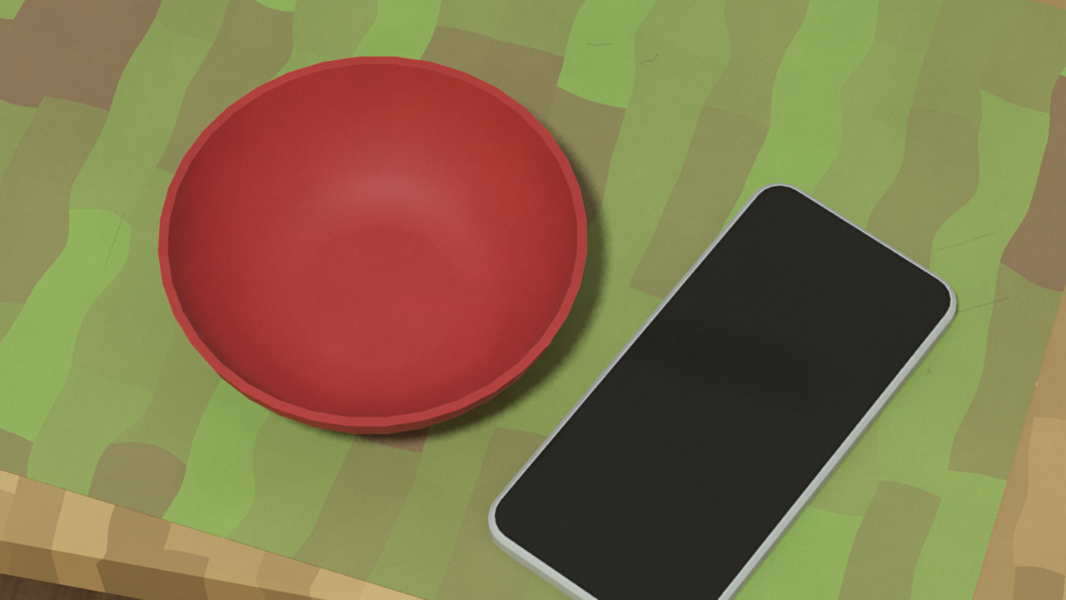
Distance between the bowl located at column 372, row 243 and the phone located at column 724, row 408 please
Measure in cm. No need to be exact. Return JSON.
Answer:
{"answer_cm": 13}
Depth reading at the phone located at column 724, row 408, in cm? No need to be exact. Return JSON.
Answer:
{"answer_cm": 108}
Determine the distance from the point at column 697, row 282 to the point at column 940, row 120. Measure in cm. No need to be exact. Return JSON.
Answer:
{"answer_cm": 11}
How far away does the bowl located at column 372, row 243 sit from the point where this was shot, in cm? No need to be exact. Return JSON.
Answer:
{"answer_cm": 112}
